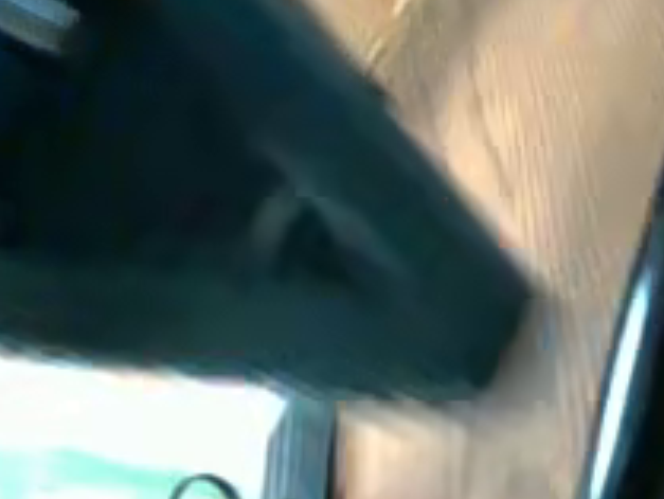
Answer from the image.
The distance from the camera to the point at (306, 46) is 0.109 m.
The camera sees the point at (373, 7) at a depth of 0.914 m.
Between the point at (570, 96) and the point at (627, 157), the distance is 0.086 m.
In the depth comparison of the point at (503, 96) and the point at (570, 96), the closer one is the point at (570, 96).
